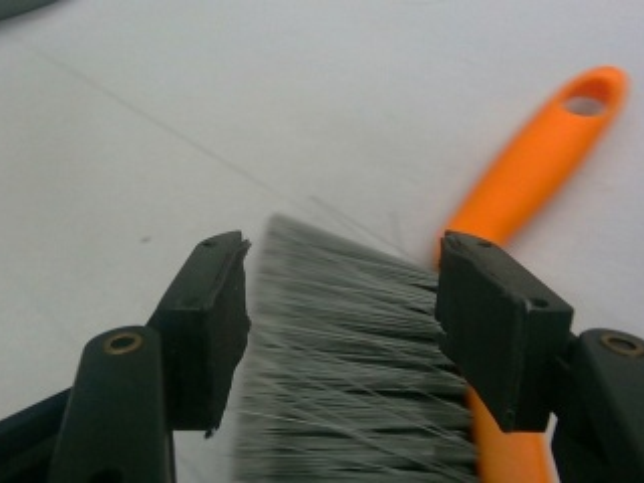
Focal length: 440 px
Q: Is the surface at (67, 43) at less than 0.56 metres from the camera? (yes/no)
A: yes
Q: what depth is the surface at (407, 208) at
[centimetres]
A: 17.1 centimetres
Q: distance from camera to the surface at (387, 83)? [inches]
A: 8.1 inches
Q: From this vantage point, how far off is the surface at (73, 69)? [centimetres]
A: 23.6 centimetres
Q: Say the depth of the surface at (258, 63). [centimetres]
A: 22.3 centimetres
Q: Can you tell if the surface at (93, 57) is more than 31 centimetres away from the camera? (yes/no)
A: no
